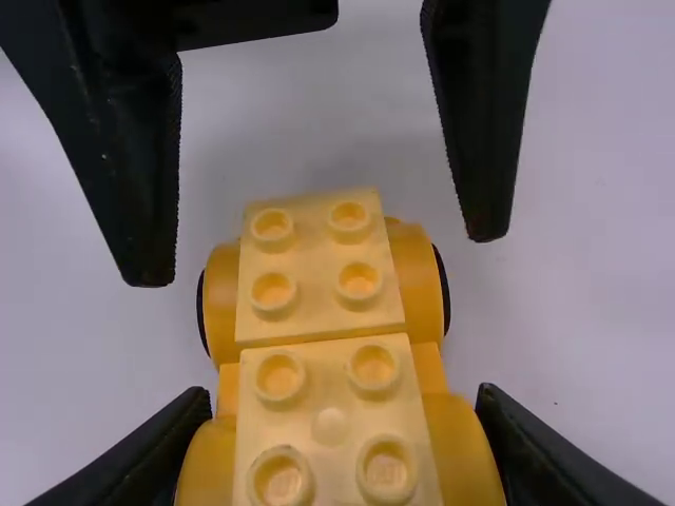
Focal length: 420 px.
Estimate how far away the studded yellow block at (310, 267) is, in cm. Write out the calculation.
Physical span ≈ 3.2 cm
Edges: (239, 275), (392, 259)
Apparent span = sqrt((392 - 239)^2 + (275 - 259)^2) = 154 px
Distance = focal length * physical span / apparent span = 420 * 3.2 / 154 = 8.7 cm
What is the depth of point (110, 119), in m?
0.077
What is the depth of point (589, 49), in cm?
21.5
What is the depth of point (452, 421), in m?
0.074
